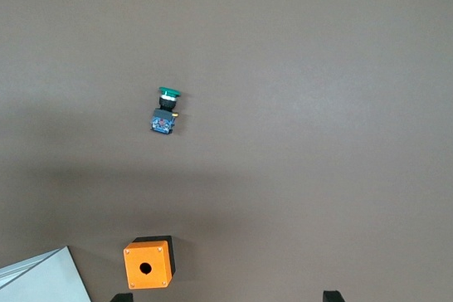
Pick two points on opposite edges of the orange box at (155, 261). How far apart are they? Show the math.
True span: about 8.7 cm
Opposite edges: (126, 263), (174, 261)
Apparent span = sqrt((174 - 126)^2 + (263 - 261)^2) = 48 px
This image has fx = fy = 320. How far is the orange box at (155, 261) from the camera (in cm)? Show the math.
Distance from the camera = focal length * true span / apparent span = 320 * 8.7 / 48 = 58.0 cm
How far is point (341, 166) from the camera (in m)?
0.604
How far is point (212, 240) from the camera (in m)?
0.634
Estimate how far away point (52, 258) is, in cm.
58.4
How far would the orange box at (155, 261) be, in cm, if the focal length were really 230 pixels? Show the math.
Distance from the camera = focal length * true span / apparent span = 230 * 8.7 / 48 = 41.7 cm
